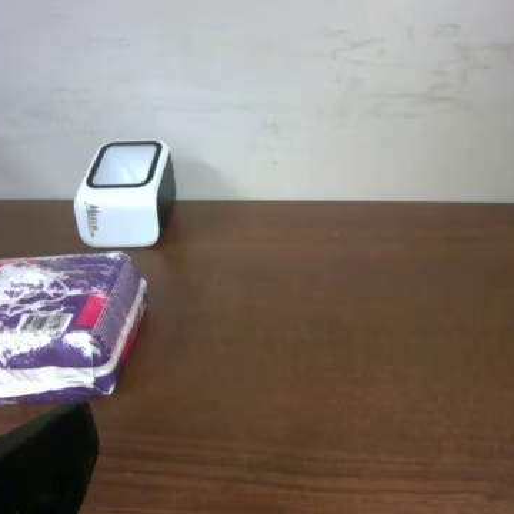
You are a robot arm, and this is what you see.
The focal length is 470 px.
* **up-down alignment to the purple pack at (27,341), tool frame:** Down by 4.1 inches
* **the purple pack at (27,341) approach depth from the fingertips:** 6.9 inches
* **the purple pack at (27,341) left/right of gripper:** Left
